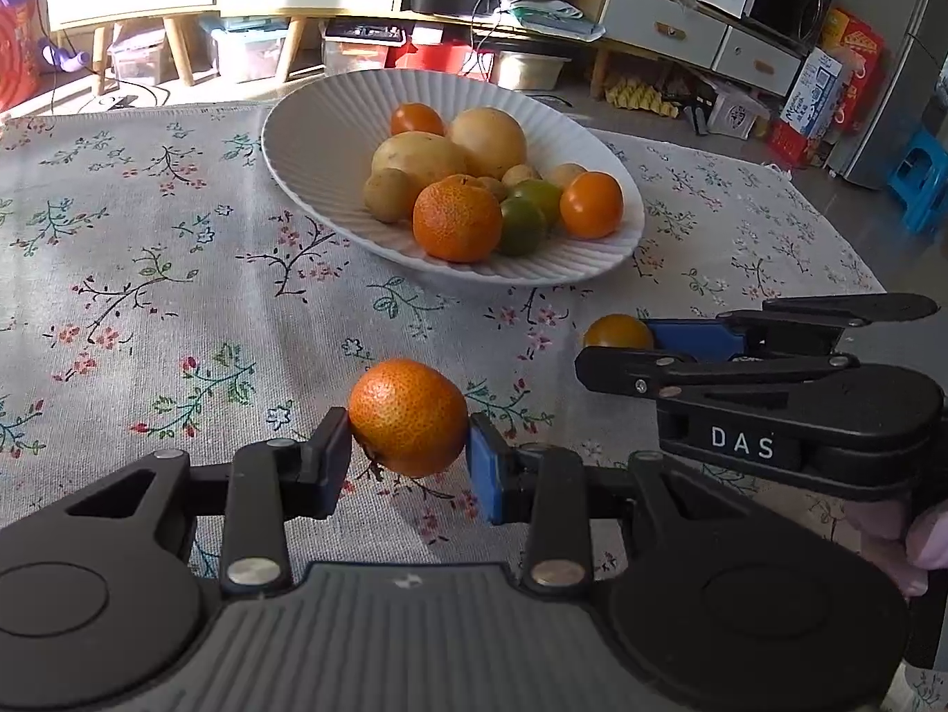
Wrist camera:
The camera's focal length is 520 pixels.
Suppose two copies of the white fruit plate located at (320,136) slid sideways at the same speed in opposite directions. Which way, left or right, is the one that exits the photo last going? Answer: right
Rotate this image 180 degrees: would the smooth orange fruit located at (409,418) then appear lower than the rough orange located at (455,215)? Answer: no
